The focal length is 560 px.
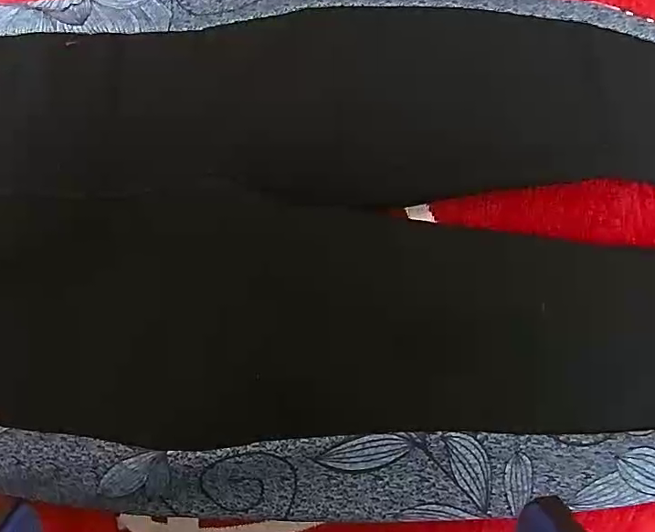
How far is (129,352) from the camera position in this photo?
263 millimetres

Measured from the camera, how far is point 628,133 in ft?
1.06

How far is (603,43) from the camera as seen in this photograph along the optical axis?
345 millimetres

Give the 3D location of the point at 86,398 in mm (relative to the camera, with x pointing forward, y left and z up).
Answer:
(256, 119, -64)

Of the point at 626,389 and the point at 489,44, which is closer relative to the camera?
the point at 626,389

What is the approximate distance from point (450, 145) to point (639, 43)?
19.5 cm

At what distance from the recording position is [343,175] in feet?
0.99

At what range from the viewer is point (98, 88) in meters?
0.32

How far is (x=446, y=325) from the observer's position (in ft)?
0.89

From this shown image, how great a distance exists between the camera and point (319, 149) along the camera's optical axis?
0.31 metres

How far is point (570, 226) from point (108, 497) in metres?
0.29

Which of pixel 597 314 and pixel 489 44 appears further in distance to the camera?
pixel 489 44

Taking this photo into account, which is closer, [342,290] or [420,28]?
[342,290]

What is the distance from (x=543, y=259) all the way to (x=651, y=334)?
7.8cm

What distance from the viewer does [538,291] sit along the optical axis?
0.28 meters

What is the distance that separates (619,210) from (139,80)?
0.995 feet

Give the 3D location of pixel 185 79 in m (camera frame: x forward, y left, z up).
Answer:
(0.329, 0.085, 0.117)
